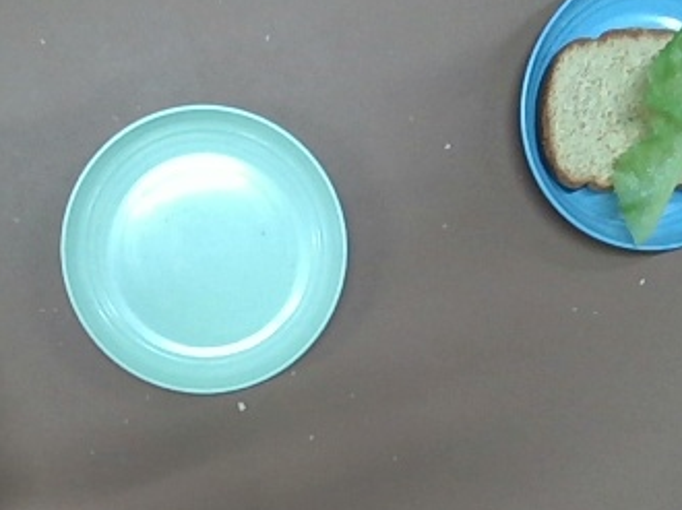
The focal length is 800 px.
1. Can you tell me if the mint-green plate at 201,226 is too wide for a gripper that opens to 40 centimetres? (Y/N)
N
2. In this photo, which way must the bread slice at 592,122 travel vertically to reach the mint-green plate at 201,226: up or down?
down
3. Which direction, right or left, gets the bread slice at 592,122 over to the mint-green plate at 201,226?
left
